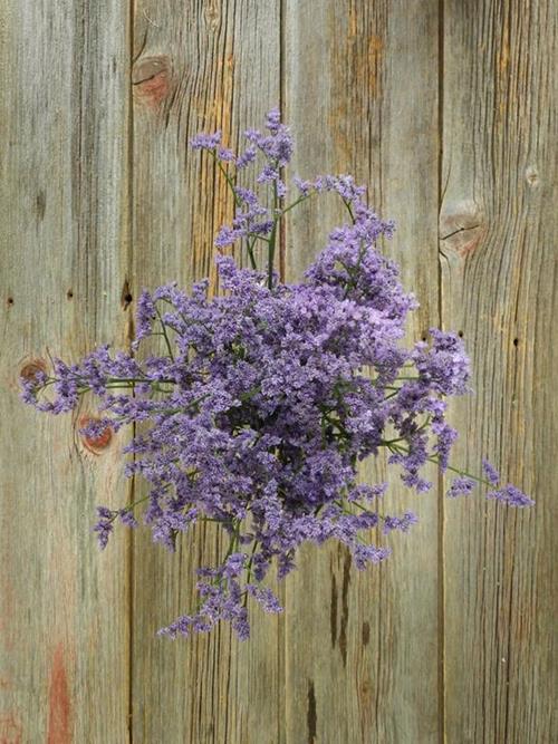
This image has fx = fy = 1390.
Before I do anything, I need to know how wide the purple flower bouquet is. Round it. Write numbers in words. forty centimetres
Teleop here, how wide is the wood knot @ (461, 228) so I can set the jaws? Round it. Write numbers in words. five centimetres
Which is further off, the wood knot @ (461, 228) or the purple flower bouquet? the wood knot
